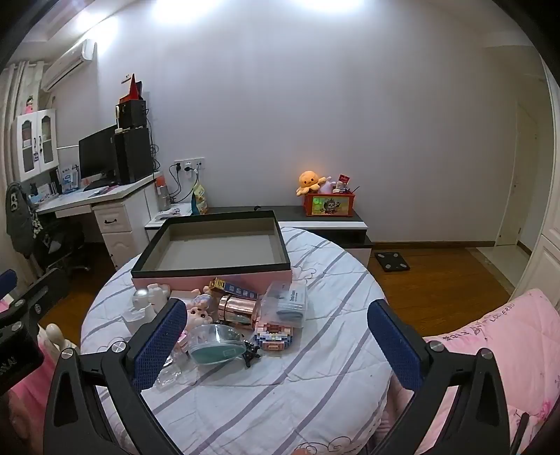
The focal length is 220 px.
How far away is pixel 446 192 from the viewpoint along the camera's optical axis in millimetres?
1534

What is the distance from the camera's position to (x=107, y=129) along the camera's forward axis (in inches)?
43.98

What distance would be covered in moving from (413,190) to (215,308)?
1859 millimetres

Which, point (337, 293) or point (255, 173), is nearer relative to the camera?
point (337, 293)

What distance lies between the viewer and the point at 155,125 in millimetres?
1286

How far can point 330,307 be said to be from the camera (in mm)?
324

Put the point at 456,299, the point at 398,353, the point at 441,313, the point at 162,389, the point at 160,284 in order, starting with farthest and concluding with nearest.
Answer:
the point at 456,299, the point at 441,313, the point at 160,284, the point at 162,389, the point at 398,353

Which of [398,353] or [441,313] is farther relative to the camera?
[441,313]

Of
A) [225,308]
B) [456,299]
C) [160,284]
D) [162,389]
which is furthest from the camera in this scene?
[456,299]

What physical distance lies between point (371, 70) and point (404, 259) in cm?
157.2

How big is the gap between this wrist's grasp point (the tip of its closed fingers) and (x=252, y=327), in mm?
181

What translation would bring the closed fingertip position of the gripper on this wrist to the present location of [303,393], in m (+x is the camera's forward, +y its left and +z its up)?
(0.072, -0.031, -0.138)

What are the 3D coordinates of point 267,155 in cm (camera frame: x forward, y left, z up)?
(144.6, 6.1, 60.0)

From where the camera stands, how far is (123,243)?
1.166m

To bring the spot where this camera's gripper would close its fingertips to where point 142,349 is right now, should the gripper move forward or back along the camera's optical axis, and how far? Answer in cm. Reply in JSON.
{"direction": "back", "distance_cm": 6.8}

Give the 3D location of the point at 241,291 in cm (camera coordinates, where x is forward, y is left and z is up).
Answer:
(32.4, 5.3, -7.8)

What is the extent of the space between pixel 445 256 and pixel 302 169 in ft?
5.466

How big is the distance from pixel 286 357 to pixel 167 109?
1.700 metres

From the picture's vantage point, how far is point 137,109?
1.047 meters

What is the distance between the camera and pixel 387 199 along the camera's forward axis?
159.5 cm

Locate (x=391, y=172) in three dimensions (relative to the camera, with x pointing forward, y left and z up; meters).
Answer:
(1.487, -0.921, 0.540)

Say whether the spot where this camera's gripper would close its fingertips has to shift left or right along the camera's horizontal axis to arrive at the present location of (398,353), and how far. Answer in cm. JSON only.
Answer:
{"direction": "right", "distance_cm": 4.8}

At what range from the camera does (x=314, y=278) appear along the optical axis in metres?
0.391

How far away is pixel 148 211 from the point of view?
131.7 cm

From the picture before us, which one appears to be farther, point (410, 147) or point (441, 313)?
point (410, 147)

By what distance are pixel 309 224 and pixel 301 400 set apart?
46.35 inches

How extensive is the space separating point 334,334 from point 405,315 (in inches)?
45.80
